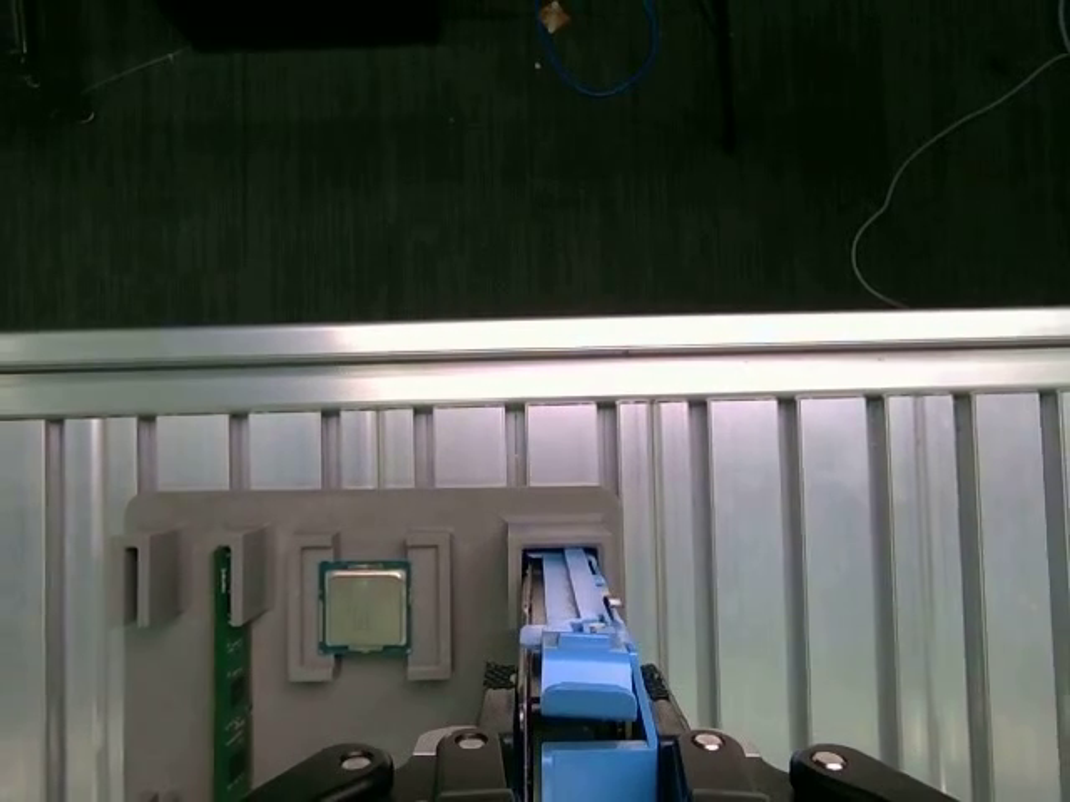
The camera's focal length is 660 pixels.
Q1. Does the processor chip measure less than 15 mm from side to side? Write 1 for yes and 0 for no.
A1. 0

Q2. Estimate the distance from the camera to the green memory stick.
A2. 256 mm

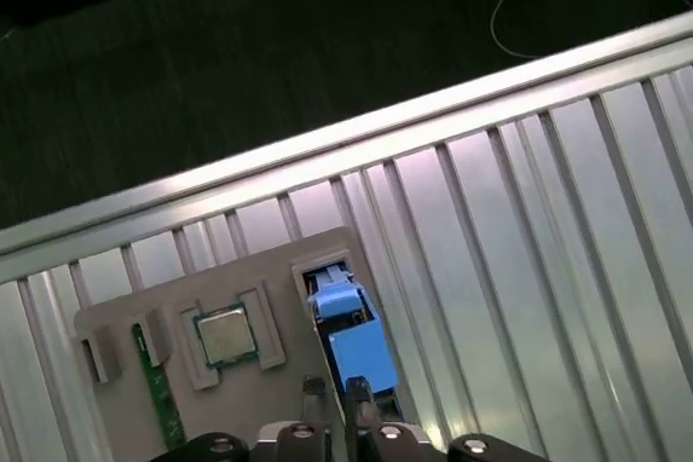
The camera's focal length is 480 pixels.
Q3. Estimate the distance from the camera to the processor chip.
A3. 317 mm

